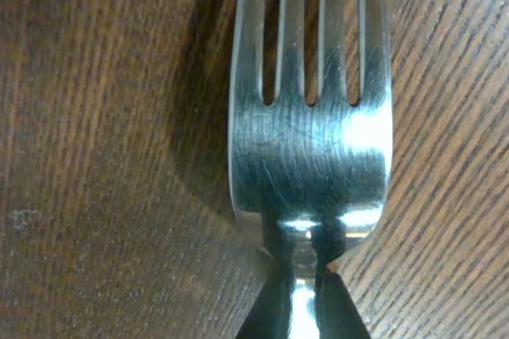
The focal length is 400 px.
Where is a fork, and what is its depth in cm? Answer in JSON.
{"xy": [310, 152], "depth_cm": 7.0}
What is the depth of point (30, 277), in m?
0.10
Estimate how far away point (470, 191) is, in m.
0.09
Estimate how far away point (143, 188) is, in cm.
8.5
